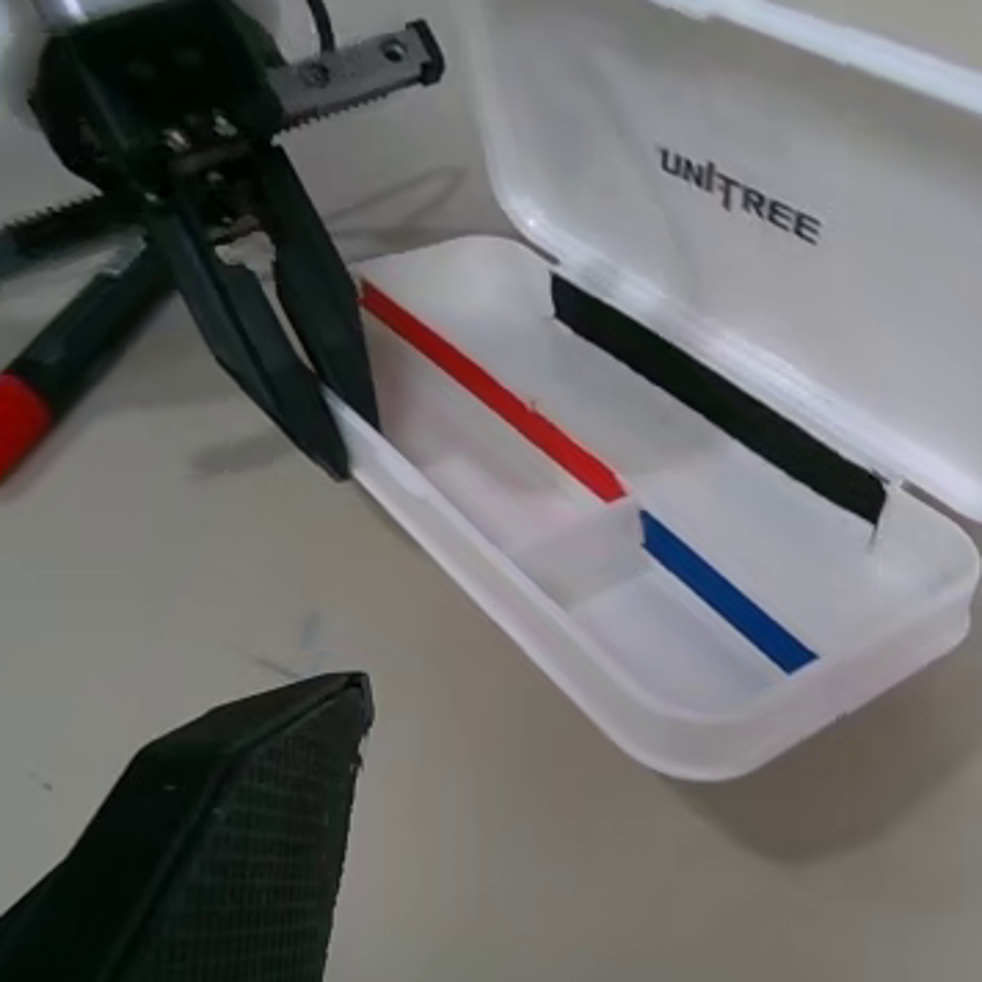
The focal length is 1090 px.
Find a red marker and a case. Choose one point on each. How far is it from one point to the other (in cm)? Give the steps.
Red marker: at (12, 415), depth ≈ 28.0 cm
Case: at (699, 415), depth ≈ 28.6 cm
Difference in the image plane ≈ 17.8 cm
Depth difference = 28.6 - 28.0 = 0.6 cm
Total distance = sqrt(difference in the image plane^2 + depth difference^2) = sqrt(17.8^2 + 0.6^2) = 17.8 cm
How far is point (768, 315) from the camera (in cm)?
25.5
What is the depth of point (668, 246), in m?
0.273
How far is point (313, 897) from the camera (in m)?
0.086
